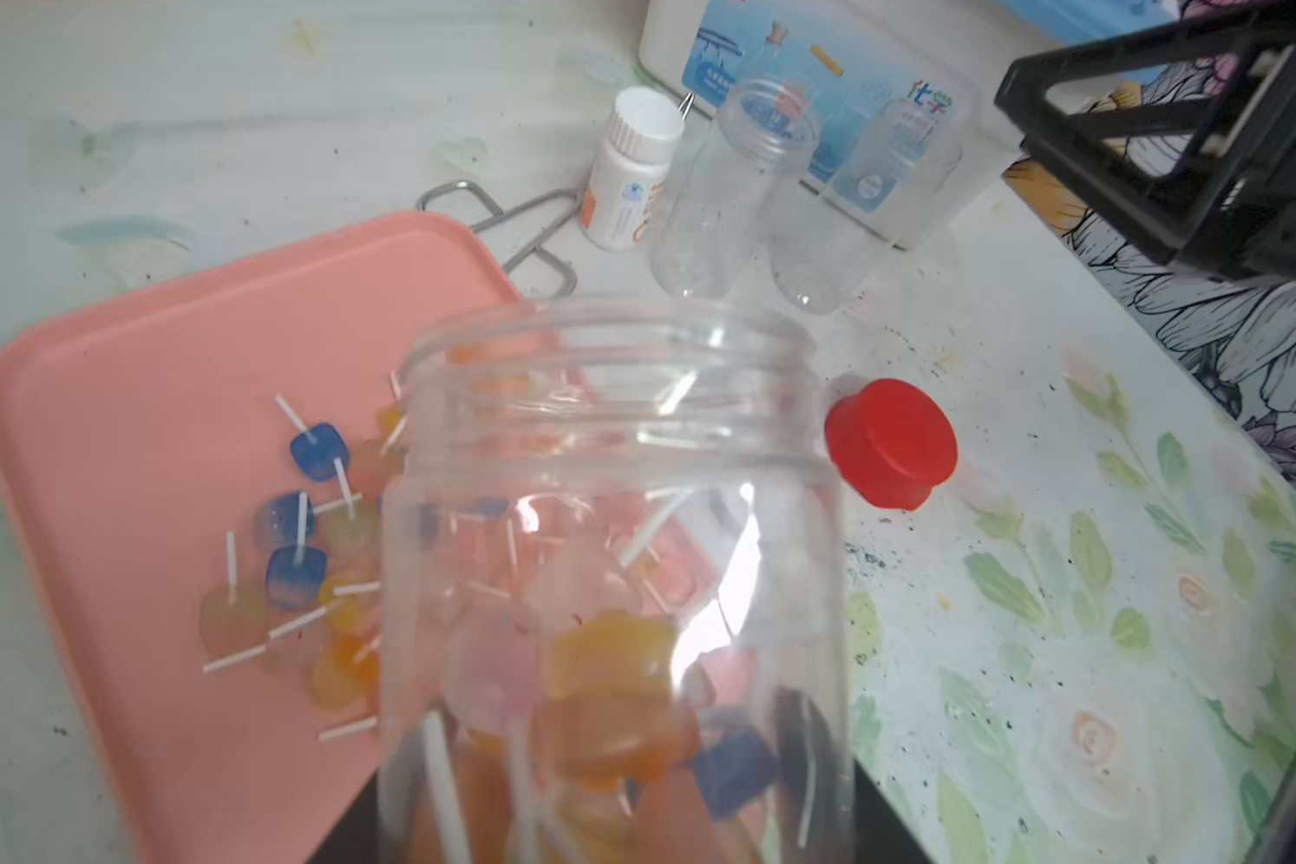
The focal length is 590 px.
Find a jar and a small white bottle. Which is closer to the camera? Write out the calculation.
Jar: pixel (762, 138), depth ≈ 29.1 cm
Small white bottle: pixel (647, 123), depth ≈ 32.1 cm
Depths: 29.1 < 32.1
Answer: jar
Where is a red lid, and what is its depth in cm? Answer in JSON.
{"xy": [890, 434], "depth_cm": 32.7}
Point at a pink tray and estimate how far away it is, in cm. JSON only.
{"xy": [132, 423], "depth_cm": 24.6}
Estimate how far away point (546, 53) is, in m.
0.47
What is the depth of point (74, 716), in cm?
20.0
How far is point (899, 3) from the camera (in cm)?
36.0
